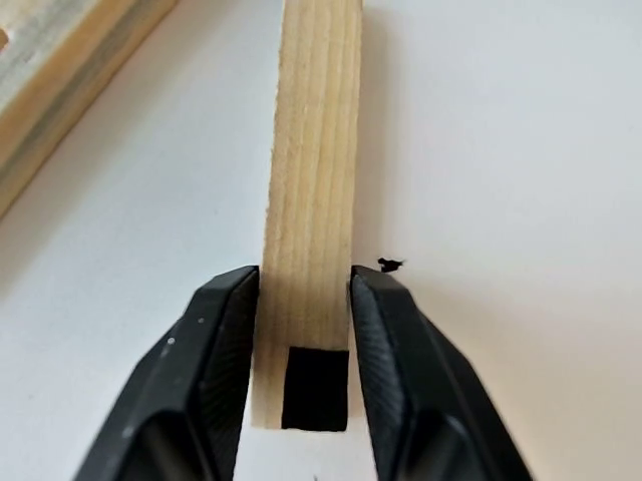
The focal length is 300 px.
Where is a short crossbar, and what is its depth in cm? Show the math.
Pixel: (311, 150)
Opposite edges: (267, 212), (352, 216)
Size in the image = √((352 - 267)² + (216 - 212)²) = 85 px
True size ≈ 2.7 cm
Distance = focal length · true size / size in the image = 300 · 2.7 / 85 = 9.5 cm
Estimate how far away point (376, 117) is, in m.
0.122
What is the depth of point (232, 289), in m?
0.076
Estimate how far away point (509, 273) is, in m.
0.110
